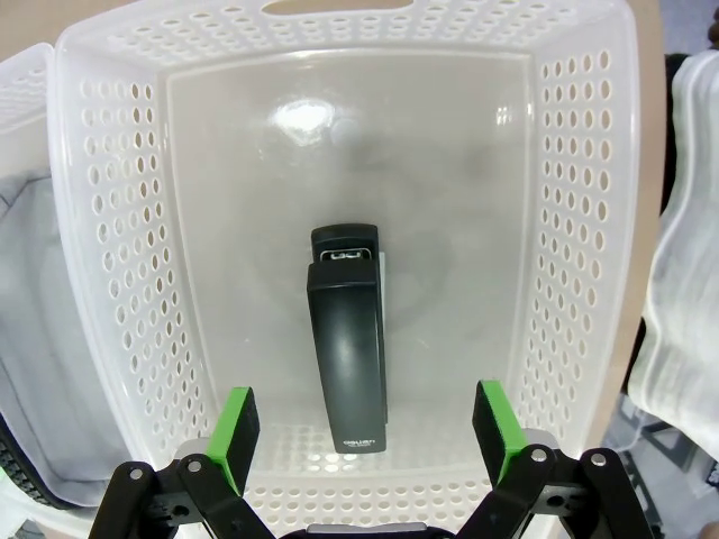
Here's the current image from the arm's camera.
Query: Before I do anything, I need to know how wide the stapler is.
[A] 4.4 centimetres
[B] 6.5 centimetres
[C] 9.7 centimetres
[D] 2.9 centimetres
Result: [D] 2.9 centimetres
